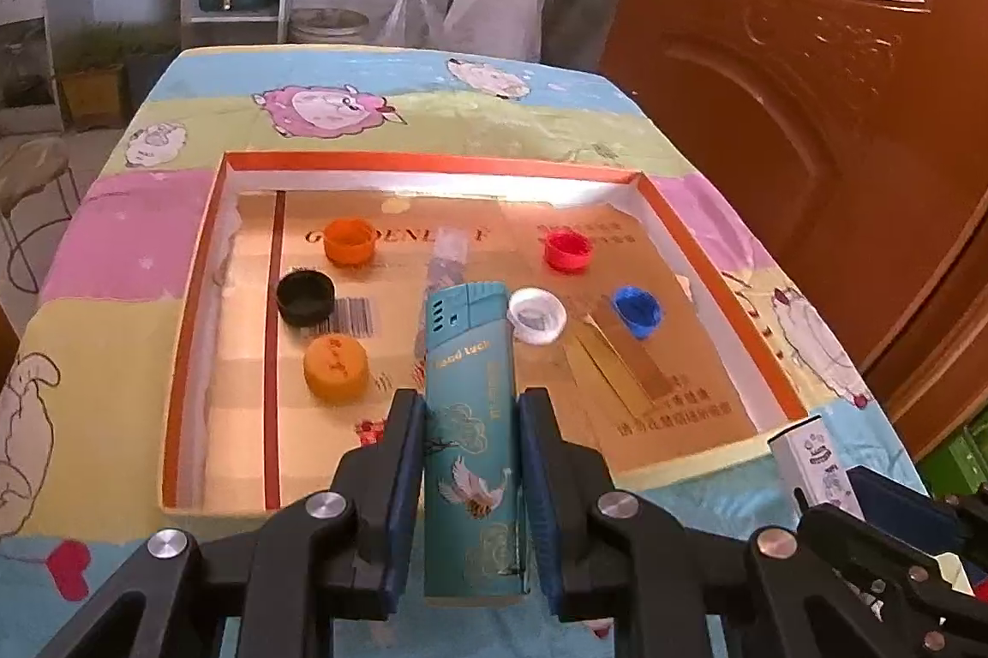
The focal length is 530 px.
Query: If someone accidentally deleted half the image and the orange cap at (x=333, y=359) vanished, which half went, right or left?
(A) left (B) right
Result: (A)
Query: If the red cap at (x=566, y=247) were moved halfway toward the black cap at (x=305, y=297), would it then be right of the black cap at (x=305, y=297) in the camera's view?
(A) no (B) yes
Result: (B)
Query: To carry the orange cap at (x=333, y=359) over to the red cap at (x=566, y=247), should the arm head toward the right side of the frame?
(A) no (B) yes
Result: (B)
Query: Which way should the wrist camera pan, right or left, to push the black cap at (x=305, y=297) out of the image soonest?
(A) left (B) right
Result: (B)
